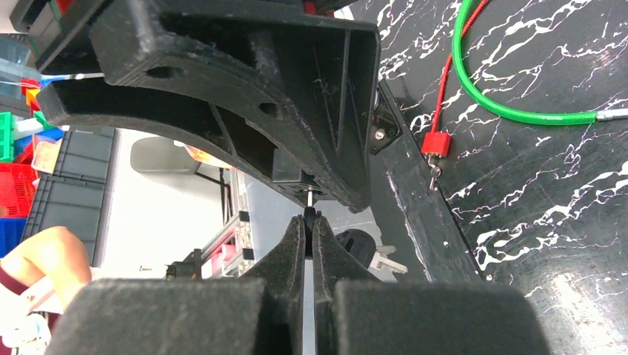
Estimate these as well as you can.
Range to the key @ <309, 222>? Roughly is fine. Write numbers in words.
Five inches.
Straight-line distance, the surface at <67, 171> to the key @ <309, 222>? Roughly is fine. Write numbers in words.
Ninety-seven inches.
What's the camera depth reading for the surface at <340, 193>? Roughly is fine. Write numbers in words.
Six inches.
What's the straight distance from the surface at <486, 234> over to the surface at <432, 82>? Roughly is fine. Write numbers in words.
Ten inches.
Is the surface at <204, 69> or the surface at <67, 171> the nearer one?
The surface at <204, 69>.
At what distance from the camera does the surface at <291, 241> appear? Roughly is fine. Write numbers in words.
Four inches.
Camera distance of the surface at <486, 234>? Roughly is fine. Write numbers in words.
Fifteen inches.
